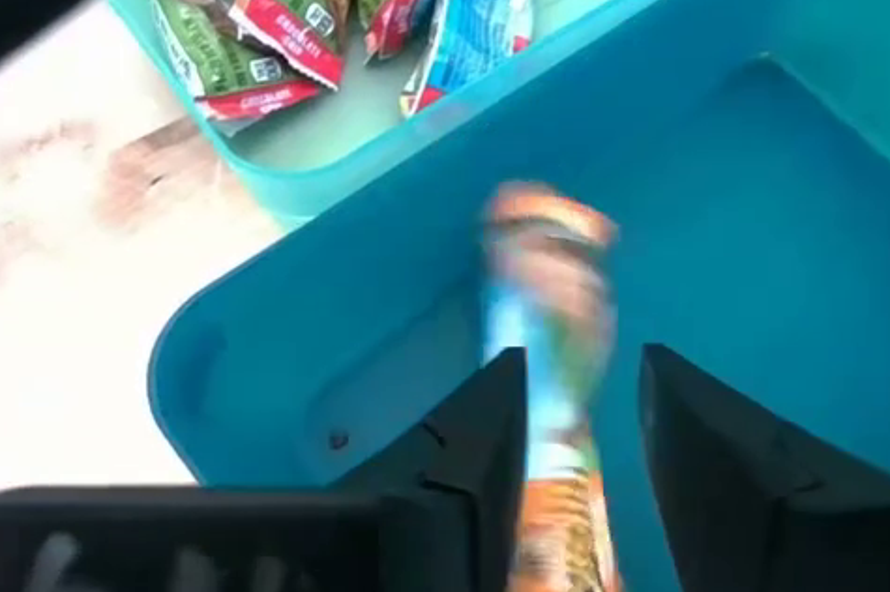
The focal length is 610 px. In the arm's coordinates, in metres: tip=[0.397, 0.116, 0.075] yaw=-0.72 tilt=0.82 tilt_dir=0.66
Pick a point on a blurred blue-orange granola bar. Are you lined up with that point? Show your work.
Blurred blue-orange granola bar: at (544, 332)
Going straight down, the gripper lands at: (542, 424)
Error right in the picture ≈ 0.001 m
Error up in the picture ≈ 0.025 m
Picture right, in the arm's axes = (cos(yaw), sin(yaw)) = (cos(-0.72), sin(-0.72)) = (0.752, -0.659)
Picture up, in the arm's axes = (-sin(yaw), cos(yaw)) = (0.659, 0.752)
Move = error right · picture right + error up · picture up = 0.001 · (0.752, -0.659) + 0.025 · (0.659, 0.752) = (0.017, 0.018) m
Target = tip + move = (0.397, 0.116) + (0.017, 0.018) = (0.414, 0.134) m
Length of the move = √(0.017² + 0.018²) = 0.025 m
Lined up (within 0.02 m)? 0.025 ≥ 0.02, so no
